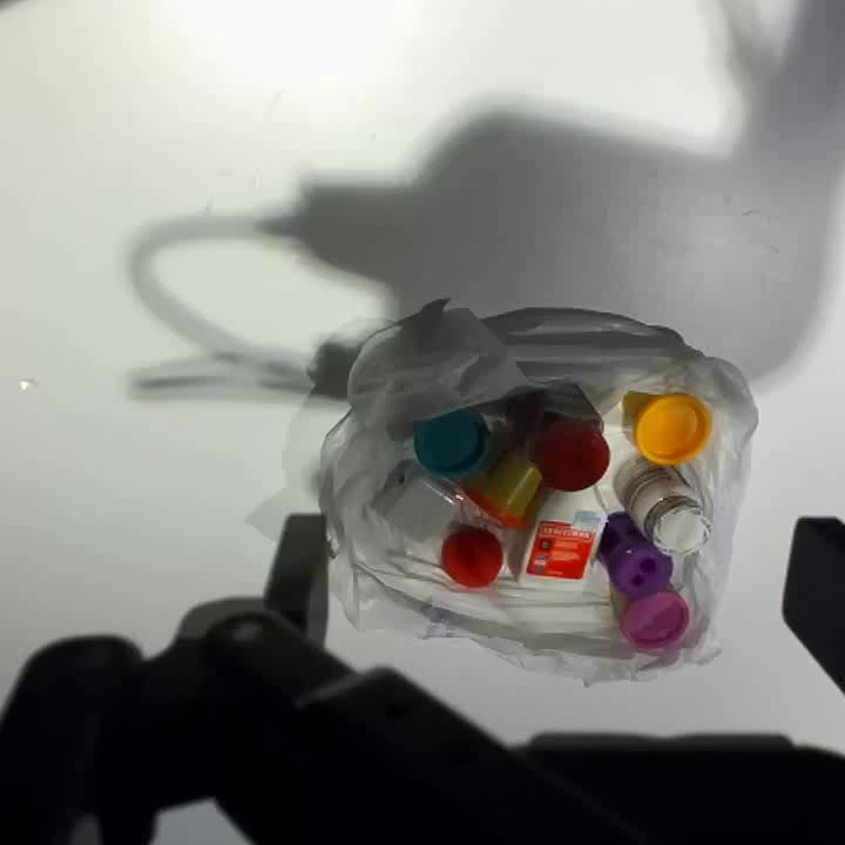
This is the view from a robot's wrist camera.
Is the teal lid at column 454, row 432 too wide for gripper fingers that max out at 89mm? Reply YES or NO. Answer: NO
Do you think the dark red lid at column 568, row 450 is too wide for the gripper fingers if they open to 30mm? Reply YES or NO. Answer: YES
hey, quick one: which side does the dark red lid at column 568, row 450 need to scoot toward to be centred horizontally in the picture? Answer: left
